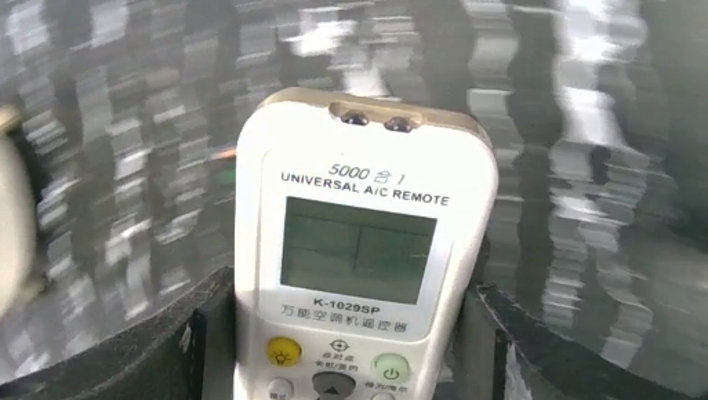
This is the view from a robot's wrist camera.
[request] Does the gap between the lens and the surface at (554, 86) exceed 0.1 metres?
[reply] Yes.
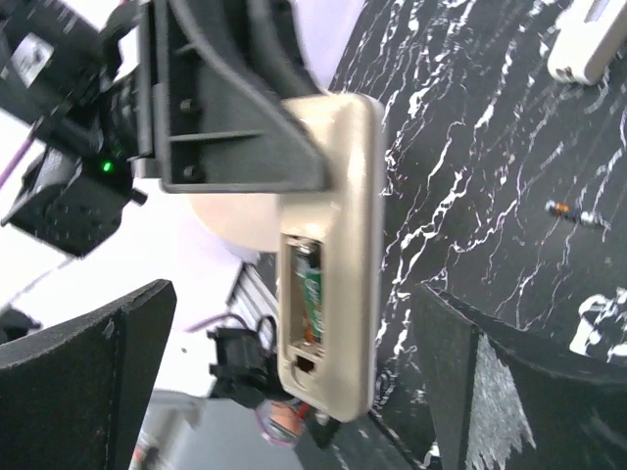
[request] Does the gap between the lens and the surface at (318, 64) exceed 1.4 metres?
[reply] No.
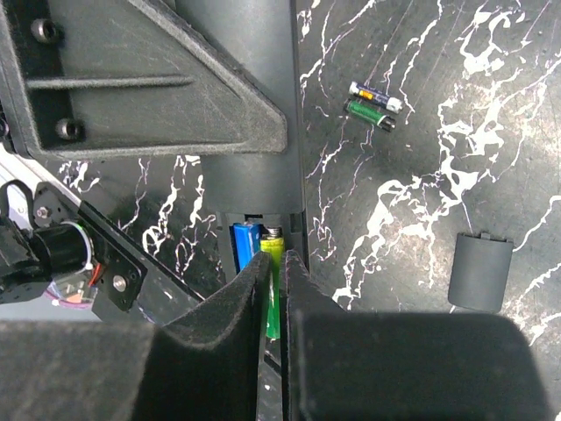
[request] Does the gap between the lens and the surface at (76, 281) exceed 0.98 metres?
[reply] No.
